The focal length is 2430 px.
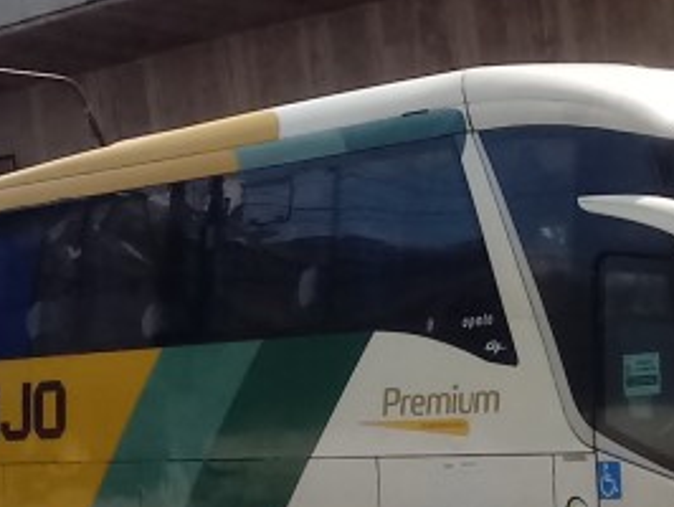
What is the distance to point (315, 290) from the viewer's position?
1488 cm

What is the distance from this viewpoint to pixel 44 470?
57.8ft

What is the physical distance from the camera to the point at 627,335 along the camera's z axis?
12574 millimetres

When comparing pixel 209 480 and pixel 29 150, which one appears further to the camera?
pixel 29 150

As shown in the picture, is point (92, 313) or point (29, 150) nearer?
point (92, 313)

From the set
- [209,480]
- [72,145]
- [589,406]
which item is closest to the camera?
[589,406]

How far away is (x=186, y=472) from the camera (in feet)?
52.9

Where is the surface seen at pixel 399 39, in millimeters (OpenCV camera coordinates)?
(664, -2287, 26029)

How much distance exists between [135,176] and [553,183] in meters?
4.56

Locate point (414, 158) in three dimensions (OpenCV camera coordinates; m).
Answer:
(0.45, -0.55, 14.18)

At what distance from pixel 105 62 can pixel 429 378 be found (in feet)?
57.8

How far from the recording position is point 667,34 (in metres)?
22.9

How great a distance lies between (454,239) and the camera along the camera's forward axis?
45.0 feet

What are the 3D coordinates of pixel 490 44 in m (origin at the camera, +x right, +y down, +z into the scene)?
(1.57, -2.13, 24.86)

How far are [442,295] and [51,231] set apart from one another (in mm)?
4812

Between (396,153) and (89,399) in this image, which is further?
(89,399)

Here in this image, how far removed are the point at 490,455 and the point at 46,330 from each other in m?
5.15

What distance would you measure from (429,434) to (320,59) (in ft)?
44.9

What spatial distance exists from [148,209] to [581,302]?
4688 mm

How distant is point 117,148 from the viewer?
56.6 ft

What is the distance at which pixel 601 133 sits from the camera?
41.9 ft

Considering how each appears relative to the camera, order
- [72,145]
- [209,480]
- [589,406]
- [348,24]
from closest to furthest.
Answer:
[589,406] < [209,480] < [348,24] < [72,145]

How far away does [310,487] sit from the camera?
1491cm
